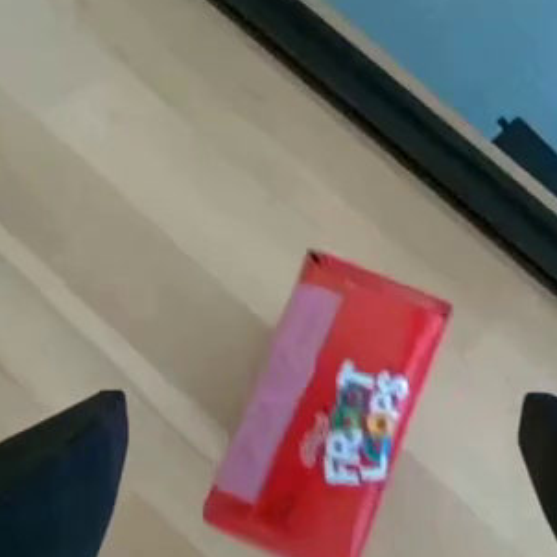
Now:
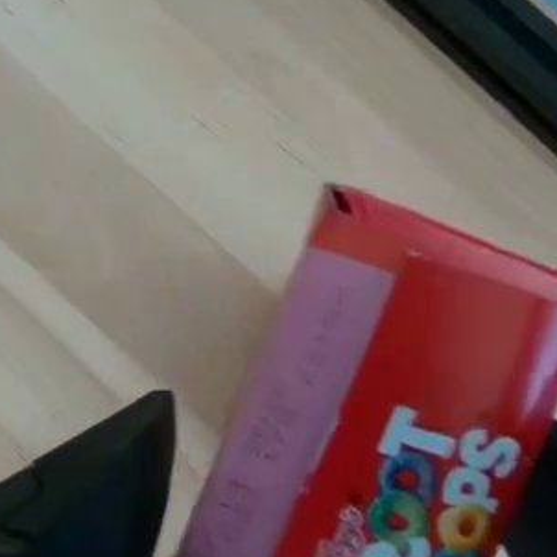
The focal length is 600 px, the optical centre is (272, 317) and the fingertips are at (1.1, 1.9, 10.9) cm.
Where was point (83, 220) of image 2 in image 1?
[131, 274]
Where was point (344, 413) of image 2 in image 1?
[317, 366]
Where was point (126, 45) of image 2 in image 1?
[169, 154]
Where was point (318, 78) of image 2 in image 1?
[307, 178]
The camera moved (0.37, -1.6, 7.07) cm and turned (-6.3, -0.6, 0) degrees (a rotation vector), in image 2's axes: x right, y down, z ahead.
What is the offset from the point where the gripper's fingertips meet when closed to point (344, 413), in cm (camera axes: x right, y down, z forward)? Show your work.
Match in image 1: (317, 366)
Lens distortion: small
With the camera's turn undone = (317, 366) rotated by (6.3, 0.6, 0) degrees = (323, 300)
Parallax in y = 300 − 413 = -113 px
Pixels from centre = 300 − 317 = -17 px
Depth = (focal length × move down − pixels from centre × move ahead) / parallax = (600 × (-1.6) − (-17) × 7.07) / (-113) = (-960 − (-120.19)) / (-113) = -839.81 / (-113) = 7.4 cm
Right of the camera = (x − centre x) × depth / focal length = (344 − 272) × 7.4 / 600 = 0.9 cm
Down from the camera = (y − centre y) × depth / focal length = (413 − 317) × 7.4 / 600 = 1.2 cm
Offset = (right, down, depth) − fingertips = (0.9, 1.2, 7.4) − (1.1, 1.9, 10.9) = (-0.2, -0.7, -3.5) cm
Would closing now pinch that exact spot? no
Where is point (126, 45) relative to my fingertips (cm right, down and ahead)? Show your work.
Match in image 1: (169, 154)
Lens distortion: small
With the camera's turn undone = (169, 154) rotated by (6.3, 0.6, 0) degrees = (172, 81)
Parallax in x = 172 − 126 = 46 px
Pixels from centre = 172 − 272 = -100 px
Depth = (focal length × move right − pixels from centre × move ahead) / parallax = (600 × 0.37 − (-100) × 7.07) / 46 = (222 − (-707)) / 46 = 929 / 46 = 20.2 cm
Right of the camera = (x − centre x) × depth / focal length = (126 − 272) × 20.2 / 600 = -4.9 cm
Down from the camera = (y − centre y) × depth / focal length = (45 − 317) × 20.2 / 600 = -9.2 cm
Offset = (right, down, depth) − fingertips = (-4.9, -9.2, 20.2) − (1.1, 1.9, 10.9) = (-6.0, -11.1, 9.3) cm
Would closing now pinch that exact spot? no
